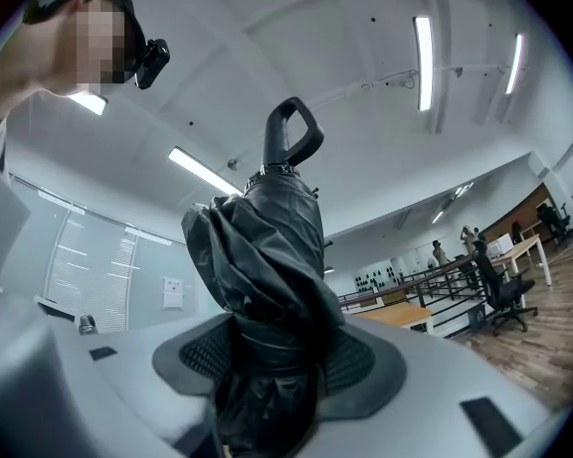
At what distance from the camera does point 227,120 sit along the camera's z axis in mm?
2009

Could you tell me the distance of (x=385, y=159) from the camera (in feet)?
8.725

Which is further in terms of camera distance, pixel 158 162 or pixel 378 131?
pixel 378 131

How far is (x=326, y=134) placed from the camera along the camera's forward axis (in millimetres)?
2532

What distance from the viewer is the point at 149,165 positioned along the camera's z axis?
1.997m

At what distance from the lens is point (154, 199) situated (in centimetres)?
225.1

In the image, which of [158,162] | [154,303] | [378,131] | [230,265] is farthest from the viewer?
[378,131]

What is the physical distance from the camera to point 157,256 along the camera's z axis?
1975 millimetres

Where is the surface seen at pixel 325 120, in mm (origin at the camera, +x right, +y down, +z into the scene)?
(709, -1896, 2292)

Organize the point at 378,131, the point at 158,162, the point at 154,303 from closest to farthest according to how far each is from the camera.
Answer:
1. the point at 154,303
2. the point at 158,162
3. the point at 378,131

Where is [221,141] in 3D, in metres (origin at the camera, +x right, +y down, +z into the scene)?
(-1.119, -1.549, 2.285)

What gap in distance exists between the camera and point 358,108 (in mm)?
2123

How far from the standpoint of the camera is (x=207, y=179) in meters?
1.917

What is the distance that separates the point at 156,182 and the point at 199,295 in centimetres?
235.9

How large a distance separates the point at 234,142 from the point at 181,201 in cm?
161.4

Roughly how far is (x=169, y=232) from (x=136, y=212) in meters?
0.705

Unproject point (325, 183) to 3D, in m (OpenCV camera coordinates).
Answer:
(0.865, -1.001, 3.190)

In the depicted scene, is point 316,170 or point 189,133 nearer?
point 189,133

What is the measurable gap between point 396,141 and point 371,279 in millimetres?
6907

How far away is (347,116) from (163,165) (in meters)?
3.418

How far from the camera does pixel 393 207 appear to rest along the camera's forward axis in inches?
92.38

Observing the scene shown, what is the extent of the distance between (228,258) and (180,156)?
2.088m

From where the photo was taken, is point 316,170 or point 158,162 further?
point 316,170
